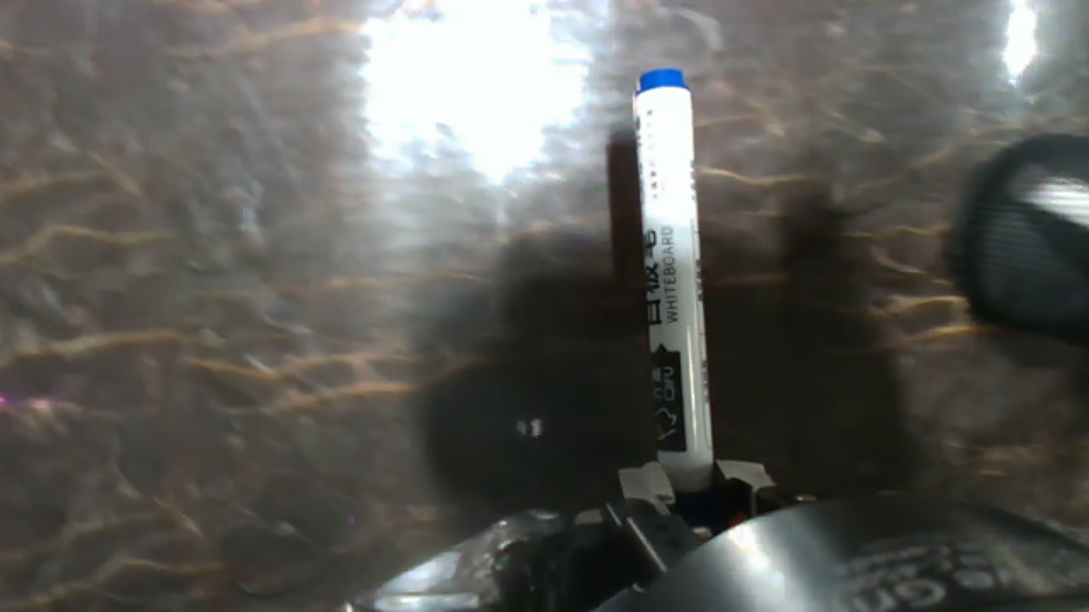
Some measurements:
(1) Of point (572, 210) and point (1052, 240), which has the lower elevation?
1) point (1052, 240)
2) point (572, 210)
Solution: 2)
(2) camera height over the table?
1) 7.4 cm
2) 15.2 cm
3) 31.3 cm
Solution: 3)
